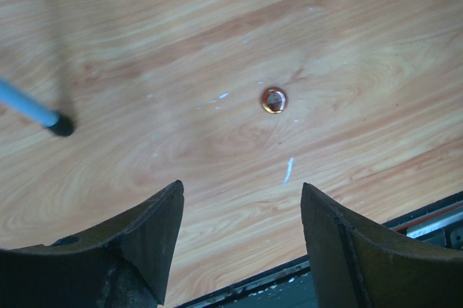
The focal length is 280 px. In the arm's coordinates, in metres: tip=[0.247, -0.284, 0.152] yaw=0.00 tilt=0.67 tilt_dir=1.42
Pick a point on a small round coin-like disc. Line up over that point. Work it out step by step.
Small round coin-like disc: pixel (273, 96)
Spot straight below the gripper: (225, 141)
Error right in the image ≈ 0.048 m
Error up in the image ≈ 0.047 m
Image right, in the arm's axes = (cos(yaw), sin(yaw)) = (cos(0.00), sin(0.00)) = (1.000, 0.000)
Image up, in the arm's axes = (-sin(yaw), cos(yaw)) = (0.000, 1.000)
Move = error right × image right + error up × image up = 0.048 × (1.000, 0.000) + 0.047 × (0.000, 1.000) = (0.048, 0.047) m
Goal = tip + move = (0.247, -0.284) + (0.048, 0.047) = (0.295, -0.237) m
Distance to move = √(0.048² + 0.047²) = 0.067 m
Lined up before moving (within 0.02 m)? 0.067 ≥ 0.02, so no
